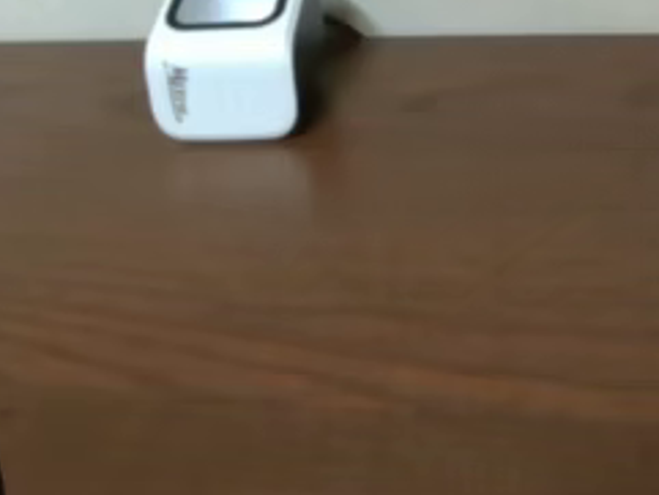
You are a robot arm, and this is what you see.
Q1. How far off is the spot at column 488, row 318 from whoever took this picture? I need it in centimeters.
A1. 35.6cm

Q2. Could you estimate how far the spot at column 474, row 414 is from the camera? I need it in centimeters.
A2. 31.7cm

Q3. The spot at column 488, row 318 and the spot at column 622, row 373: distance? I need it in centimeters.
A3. 5.9cm

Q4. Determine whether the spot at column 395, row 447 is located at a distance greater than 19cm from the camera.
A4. yes

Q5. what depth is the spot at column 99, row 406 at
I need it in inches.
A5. 14.0in

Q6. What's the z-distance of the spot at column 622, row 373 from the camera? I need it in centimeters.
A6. 31.9cm

